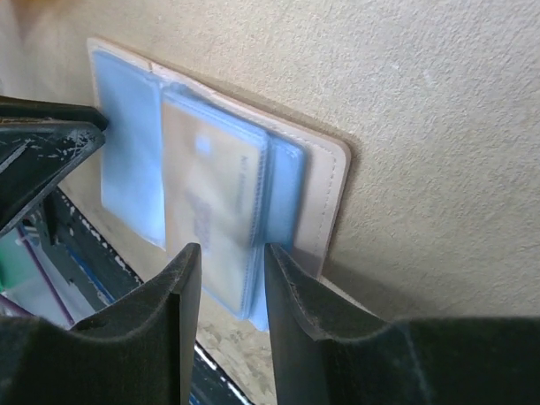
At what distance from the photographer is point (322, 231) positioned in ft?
0.45

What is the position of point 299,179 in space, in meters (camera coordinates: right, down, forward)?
(0.010, -0.008, 0.133)

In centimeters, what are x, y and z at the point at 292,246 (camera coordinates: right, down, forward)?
(0.8, 1.7, 14.9)

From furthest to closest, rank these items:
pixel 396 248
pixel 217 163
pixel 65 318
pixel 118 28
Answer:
pixel 65 318 → pixel 118 28 → pixel 217 163 → pixel 396 248

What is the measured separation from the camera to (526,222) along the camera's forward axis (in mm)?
96

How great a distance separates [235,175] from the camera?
0.15 metres

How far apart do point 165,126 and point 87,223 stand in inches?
6.99

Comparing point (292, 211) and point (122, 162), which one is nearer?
point (292, 211)

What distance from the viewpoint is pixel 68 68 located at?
0.750 ft

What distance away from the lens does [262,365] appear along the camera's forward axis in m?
0.20

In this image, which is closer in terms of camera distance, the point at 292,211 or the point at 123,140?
the point at 292,211

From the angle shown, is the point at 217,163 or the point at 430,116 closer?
the point at 430,116

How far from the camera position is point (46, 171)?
0.18 m

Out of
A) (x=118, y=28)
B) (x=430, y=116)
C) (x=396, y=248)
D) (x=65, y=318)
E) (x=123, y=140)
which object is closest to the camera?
(x=430, y=116)

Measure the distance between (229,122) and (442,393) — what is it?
12.3 cm

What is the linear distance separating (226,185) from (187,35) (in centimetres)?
6.0

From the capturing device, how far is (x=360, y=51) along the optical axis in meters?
0.11

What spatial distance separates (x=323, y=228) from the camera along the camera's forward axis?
0.14 meters

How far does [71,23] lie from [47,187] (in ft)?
0.31

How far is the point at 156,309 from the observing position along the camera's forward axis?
0.08 m

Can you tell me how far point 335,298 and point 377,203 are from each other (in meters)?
0.04

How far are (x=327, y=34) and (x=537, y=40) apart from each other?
0.05 m

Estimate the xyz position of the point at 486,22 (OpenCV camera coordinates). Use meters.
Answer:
(0.047, -0.039, 0.087)
